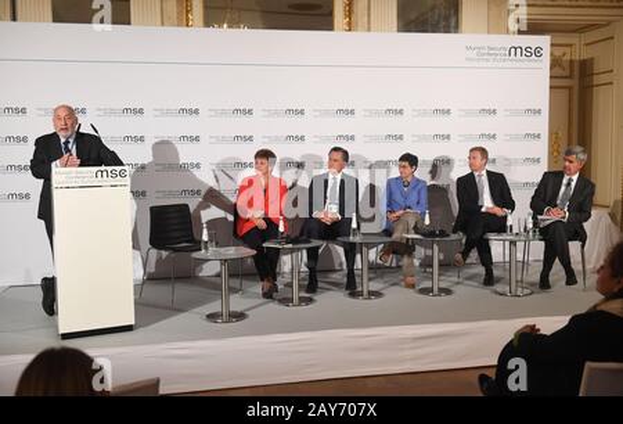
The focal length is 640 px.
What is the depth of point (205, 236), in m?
4.633
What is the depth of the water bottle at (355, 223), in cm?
519.5
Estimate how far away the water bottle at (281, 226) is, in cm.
500.0
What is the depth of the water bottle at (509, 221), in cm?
524.2
